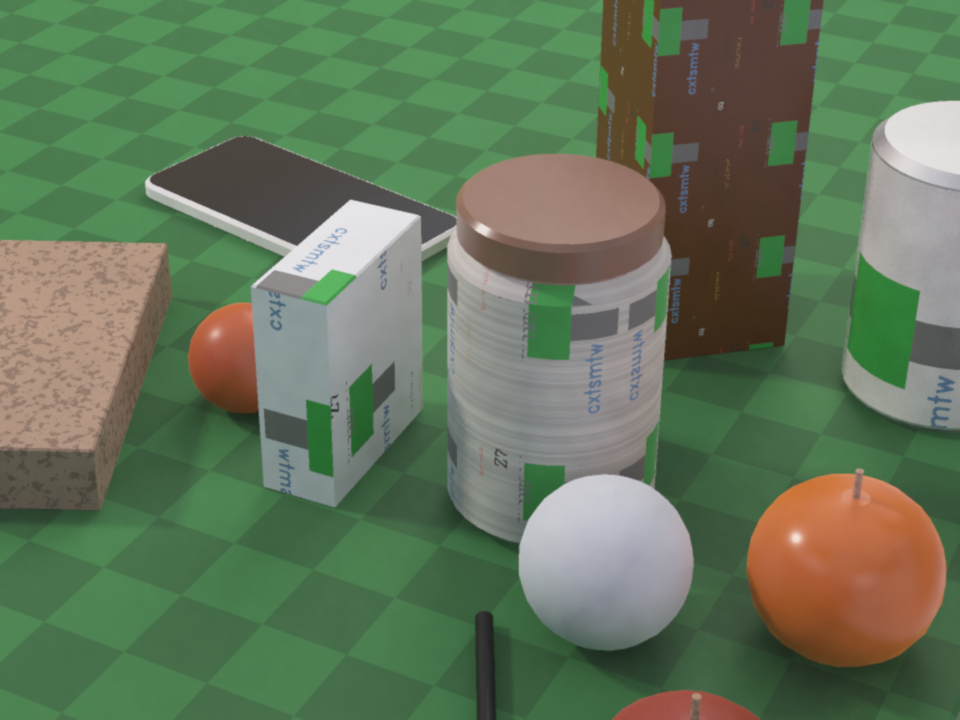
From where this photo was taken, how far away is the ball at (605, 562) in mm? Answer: 573
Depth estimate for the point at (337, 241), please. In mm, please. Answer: 662
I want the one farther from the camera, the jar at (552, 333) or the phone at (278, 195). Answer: phone
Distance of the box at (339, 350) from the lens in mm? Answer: 643
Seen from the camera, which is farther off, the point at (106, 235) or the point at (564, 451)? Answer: point at (106, 235)
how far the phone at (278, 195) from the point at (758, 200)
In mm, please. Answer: 245
